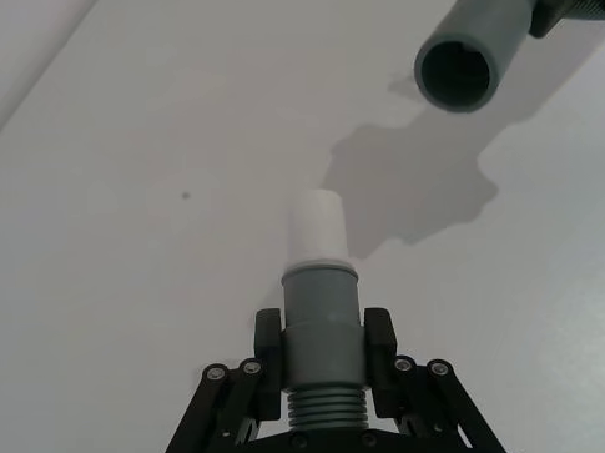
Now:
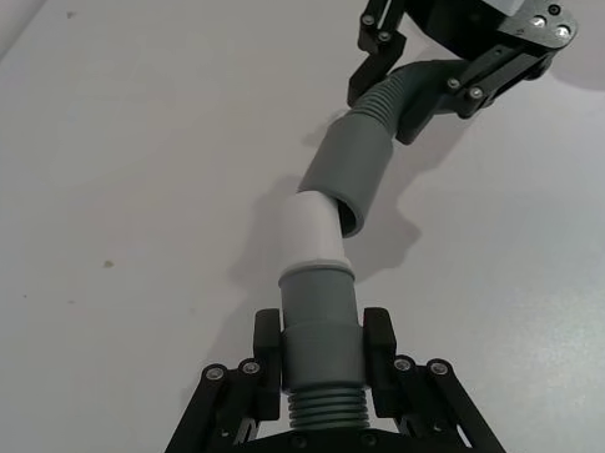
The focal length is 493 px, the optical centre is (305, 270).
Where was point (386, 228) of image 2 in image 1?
[463, 182]
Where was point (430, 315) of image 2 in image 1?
[501, 270]
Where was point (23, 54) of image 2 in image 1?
out of view
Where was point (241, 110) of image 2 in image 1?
[325, 58]
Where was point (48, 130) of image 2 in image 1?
[141, 69]
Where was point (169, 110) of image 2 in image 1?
[255, 55]
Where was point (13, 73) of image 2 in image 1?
[111, 14]
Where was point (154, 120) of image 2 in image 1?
[240, 64]
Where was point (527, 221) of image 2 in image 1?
out of view
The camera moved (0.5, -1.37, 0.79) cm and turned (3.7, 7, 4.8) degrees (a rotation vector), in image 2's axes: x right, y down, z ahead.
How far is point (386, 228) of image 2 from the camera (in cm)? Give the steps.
Match in image 1: (463, 182)
Lens distortion: small
Without the rotation = (463, 182) rotated by (-3.7, -7, -4.8) degrees = (391, 207)
Disparity in y = 207 − 228 = -21 px
Pixels from centre = 207 − 270 = -63 px
Depth = (focal length × move down − pixels from centre × move ahead) ÷ disparity = (493 × (-1.37) − (-63) × 0.79) ÷ (-21) = (-675.41 − (-49.77)) ÷ (-21) = -625.64 ÷ (-21) = 29.8 cm
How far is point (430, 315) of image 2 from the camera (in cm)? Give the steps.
Match in image 1: (501, 270)
Lens distortion: small
Without the rotation = (501, 270) rotated by (-3.7, -7, -4.8) degrees = (435, 288)
Disparity in y = 288 − 315 = -27 px
Pixels from centre = 288 − 270 = 18 px
Depth = (focal length × move down − pixels from centre × move ahead) ÷ disparity = (493 × (-1.37) − 18 × 0.79) ÷ (-27) = (-675.41 − 14.22) ÷ (-27) = -689.63 ÷ (-27) = 25.5 cm
